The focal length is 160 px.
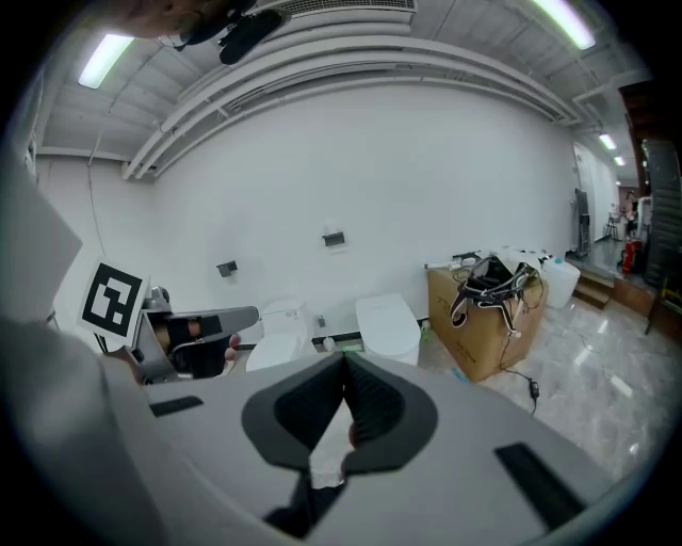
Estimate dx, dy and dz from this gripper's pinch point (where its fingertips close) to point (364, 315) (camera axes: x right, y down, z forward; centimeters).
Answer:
(16.4, 25.0, 108.2)

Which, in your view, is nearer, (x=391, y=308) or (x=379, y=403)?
(x=379, y=403)

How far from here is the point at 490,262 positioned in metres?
0.872

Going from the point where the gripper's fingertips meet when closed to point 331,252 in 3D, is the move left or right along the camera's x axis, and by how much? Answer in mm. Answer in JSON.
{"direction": "left", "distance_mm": 101}

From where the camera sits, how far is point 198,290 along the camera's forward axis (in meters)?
1.556

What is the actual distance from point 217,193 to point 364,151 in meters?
1.459

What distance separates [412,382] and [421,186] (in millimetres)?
1580

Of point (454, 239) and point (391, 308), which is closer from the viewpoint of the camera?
point (391, 308)

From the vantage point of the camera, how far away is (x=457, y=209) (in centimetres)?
128.0

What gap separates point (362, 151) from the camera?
1174mm

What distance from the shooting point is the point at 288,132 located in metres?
1.123

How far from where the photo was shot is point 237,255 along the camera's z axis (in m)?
1.437

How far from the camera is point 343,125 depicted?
1.105 metres

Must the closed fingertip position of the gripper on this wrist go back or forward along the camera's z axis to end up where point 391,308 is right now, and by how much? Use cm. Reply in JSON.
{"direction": "forward", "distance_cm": 108.5}

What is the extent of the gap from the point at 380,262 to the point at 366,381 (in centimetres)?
140.3

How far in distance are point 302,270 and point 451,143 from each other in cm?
188.8

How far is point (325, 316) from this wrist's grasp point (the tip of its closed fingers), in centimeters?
153.8

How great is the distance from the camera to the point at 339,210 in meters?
1.318

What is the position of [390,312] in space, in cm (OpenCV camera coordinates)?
(34.0, 27.9, 113.9)

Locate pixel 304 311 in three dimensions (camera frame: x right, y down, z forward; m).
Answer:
(-0.336, 0.312, 1.318)

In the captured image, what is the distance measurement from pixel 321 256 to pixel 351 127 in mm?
1190

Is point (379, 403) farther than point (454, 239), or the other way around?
point (454, 239)

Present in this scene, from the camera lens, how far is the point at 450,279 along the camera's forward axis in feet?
3.464

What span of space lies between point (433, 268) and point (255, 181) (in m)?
1.795

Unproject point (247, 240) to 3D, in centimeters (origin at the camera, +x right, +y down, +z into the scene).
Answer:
(-92.6, -33.2, 139.7)
